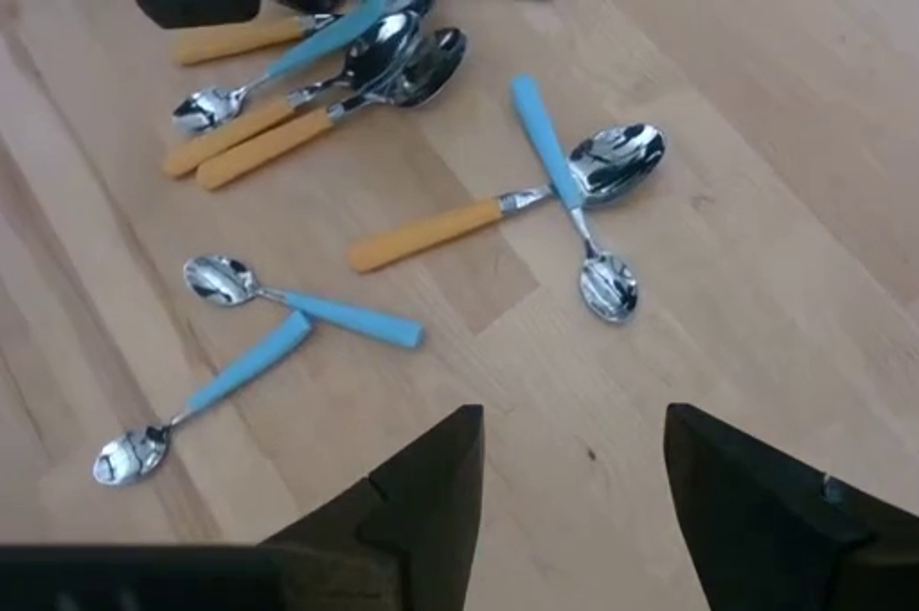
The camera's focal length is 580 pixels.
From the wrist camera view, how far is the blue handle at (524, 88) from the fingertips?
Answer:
27.5 centimeters
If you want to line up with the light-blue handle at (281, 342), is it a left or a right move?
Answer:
Left
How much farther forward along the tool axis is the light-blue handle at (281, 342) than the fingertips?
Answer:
21.6 centimeters
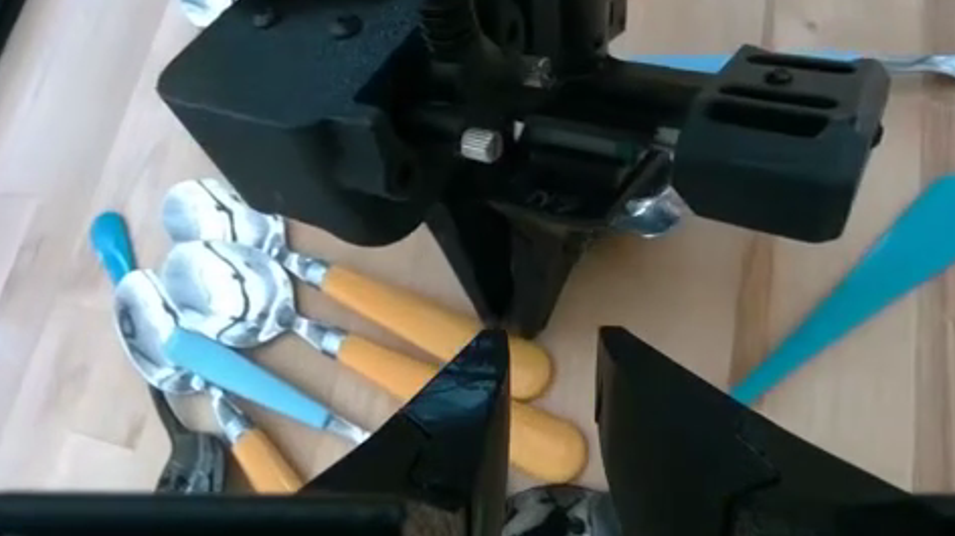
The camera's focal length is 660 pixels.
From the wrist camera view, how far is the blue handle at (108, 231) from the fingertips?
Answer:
30.2 centimeters
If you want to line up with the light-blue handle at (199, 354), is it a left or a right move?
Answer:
Left
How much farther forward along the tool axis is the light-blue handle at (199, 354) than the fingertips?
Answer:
13.9 centimeters
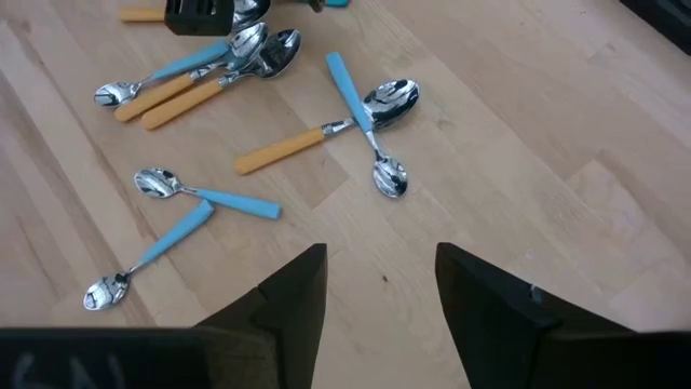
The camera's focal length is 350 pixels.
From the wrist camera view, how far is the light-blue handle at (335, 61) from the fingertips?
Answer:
27.5 centimeters
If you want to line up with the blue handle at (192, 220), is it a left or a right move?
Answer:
Left
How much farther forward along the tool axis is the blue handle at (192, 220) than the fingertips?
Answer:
21.0 centimeters
